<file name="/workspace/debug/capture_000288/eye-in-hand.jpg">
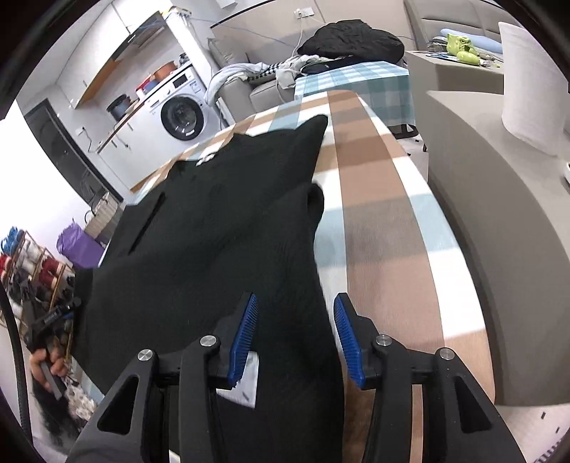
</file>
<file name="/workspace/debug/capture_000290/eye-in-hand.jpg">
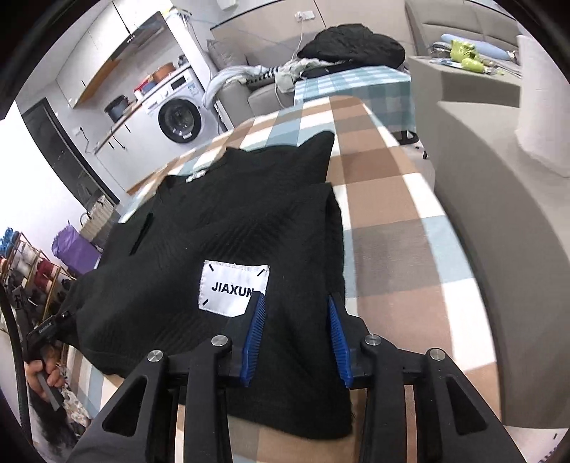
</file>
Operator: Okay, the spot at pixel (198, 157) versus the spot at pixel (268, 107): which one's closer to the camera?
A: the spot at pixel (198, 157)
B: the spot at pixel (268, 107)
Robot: A
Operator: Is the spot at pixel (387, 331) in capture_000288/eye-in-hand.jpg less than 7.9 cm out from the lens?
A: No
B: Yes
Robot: A
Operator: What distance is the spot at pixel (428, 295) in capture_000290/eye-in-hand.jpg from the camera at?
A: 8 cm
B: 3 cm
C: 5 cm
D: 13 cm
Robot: D
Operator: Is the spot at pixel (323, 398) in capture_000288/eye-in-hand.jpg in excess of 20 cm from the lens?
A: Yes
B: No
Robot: B
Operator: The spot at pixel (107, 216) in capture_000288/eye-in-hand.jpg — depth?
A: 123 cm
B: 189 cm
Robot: A
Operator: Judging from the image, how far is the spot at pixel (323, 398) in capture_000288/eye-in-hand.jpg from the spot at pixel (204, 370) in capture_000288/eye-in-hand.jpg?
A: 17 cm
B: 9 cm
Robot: B
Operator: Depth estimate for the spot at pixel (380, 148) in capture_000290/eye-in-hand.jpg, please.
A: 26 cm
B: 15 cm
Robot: A
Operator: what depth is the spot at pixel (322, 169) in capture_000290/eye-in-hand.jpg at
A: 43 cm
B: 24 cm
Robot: B
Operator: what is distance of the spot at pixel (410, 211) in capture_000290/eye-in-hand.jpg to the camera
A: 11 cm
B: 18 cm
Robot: B
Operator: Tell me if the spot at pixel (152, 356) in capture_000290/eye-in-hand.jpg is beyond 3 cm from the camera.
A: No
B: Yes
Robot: B
